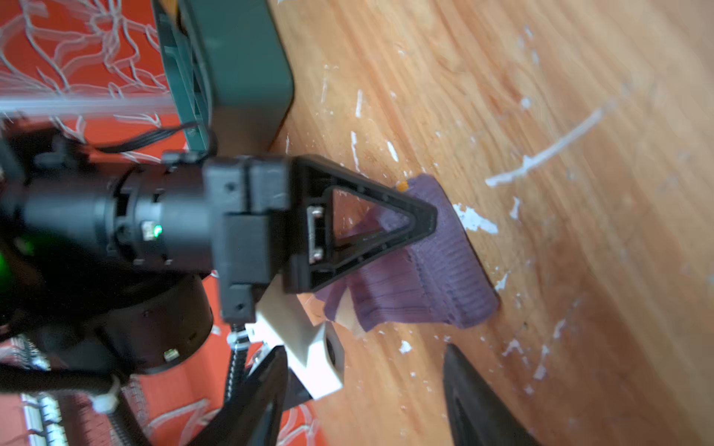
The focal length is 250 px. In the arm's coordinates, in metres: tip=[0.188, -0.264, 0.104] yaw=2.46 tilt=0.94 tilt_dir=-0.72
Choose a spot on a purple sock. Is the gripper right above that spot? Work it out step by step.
Purple sock: pixel (436, 278)
Where the gripper would land: (483, 270)
Offset right in the picture ≈ -0.020 m
Offset up in the picture ≈ -0.011 m
Picture right, in the arm's axes = (cos(yaw), sin(yaw)) = (cos(2.46), sin(2.46)) = (-0.777, 0.630)
Picture up, in the arm's axes = (-sin(yaw), cos(yaw)) = (-0.630, -0.777)
Move = offset right × picture right + offset up × picture up = -0.020 × (-0.777, 0.630) + (-0.011) × (-0.630, -0.777) = (0.022, -0.004) m
Target = tip + move = (0.188, -0.264) + (0.022, -0.004) = (0.210, -0.268) m
Distance to move = √(0.022² + (-0.004)²) = 0.022 m
Lined up (within 0.02 m)? 0.022 ≥ 0.02, so no
